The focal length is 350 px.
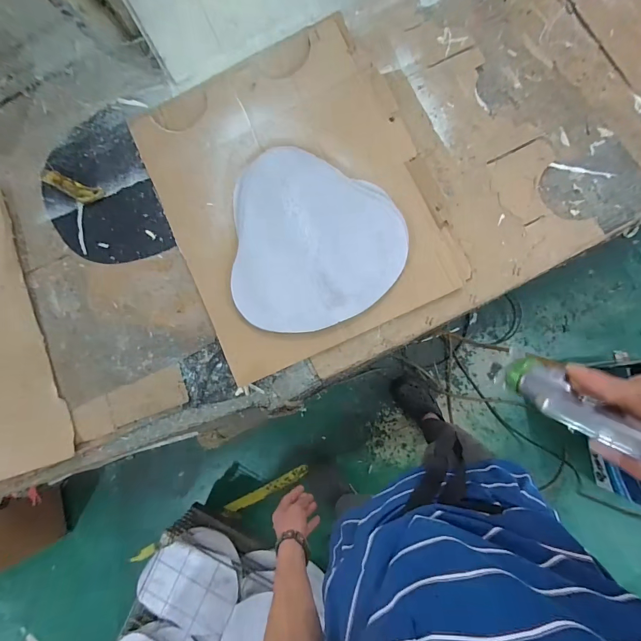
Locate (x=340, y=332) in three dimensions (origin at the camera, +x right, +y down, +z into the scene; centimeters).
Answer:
(4.0, 2.4, 68.0)

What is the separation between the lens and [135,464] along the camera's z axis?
1440 millimetres

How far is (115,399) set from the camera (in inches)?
27.85

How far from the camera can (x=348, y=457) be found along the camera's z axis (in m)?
1.351

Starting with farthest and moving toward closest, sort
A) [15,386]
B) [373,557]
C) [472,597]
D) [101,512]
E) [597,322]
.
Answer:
[101,512] > [597,322] > [15,386] > [373,557] > [472,597]

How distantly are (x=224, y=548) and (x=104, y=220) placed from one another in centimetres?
105.1

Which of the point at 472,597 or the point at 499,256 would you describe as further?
the point at 499,256

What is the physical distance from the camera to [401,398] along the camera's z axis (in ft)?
4.416

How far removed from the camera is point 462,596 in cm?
27.4

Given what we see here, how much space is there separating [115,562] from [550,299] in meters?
2.024

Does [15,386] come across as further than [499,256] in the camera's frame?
Yes

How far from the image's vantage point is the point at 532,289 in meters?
1.329

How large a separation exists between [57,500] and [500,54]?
6.569 feet

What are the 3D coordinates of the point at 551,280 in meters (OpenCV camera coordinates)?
(0.872, -0.152, 1.313)

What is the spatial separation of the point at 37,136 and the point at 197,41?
40.9 centimetres

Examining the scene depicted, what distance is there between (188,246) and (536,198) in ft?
2.283

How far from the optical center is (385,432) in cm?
135.2

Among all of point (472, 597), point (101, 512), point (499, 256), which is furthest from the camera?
point (101, 512)

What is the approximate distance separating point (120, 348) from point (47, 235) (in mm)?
297

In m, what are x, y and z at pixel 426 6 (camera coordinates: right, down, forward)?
(0.229, -0.679, 0.752)

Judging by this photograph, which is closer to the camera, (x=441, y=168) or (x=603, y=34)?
(x=441, y=168)

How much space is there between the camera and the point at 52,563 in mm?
1423

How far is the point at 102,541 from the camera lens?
1446 millimetres
